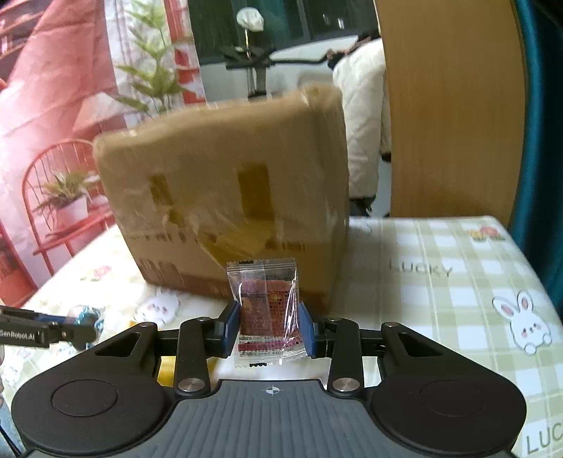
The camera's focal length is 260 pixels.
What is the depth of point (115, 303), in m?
0.346
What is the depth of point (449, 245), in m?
0.332
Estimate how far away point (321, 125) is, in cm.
18.0
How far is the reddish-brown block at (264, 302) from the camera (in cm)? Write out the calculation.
Actual span ≈ 5.5 cm
Endpoints: (260, 260), (270, 358)
Span in the image = √((270 − 260)² + (358 − 260)²) = 99 px
Distance = focal length × actual span / span in the image = 260 × 5.5 / 99 = 14.4 cm
